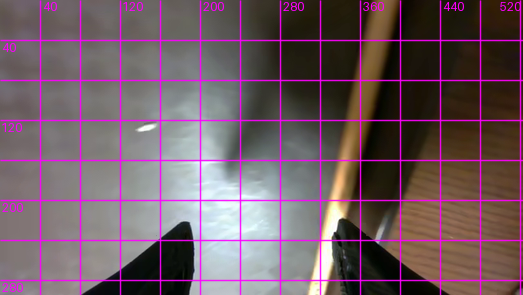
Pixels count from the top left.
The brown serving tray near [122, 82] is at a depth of 11.1 cm.
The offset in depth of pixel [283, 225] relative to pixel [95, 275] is -3.1 cm.
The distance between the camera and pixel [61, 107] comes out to 11.9 cm.
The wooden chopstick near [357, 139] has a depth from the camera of 10.7 cm.
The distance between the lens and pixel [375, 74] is 9.7 cm.
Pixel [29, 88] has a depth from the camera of 11.7 cm.
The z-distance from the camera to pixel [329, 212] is 12.1 cm.
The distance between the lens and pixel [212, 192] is 12.6 cm.
